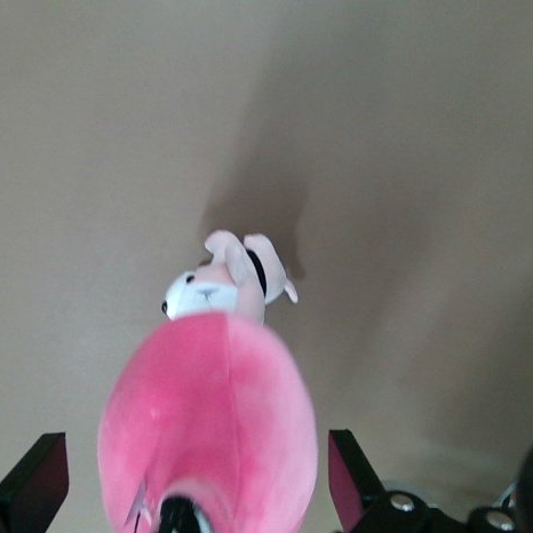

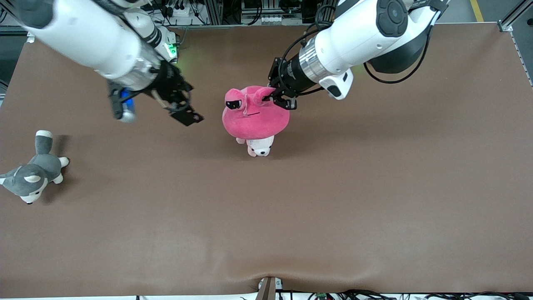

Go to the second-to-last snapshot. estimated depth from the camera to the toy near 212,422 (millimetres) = 219
